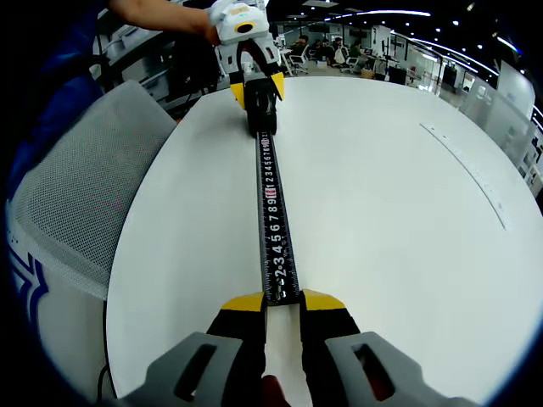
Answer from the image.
| sensor-to-case at (260, 109) distance | 23.2 cm. |
| viewer distance to the blade at (276, 220) | 15.5 cm. |
| the spot at (139, 146) depth value | 27.7 cm. |
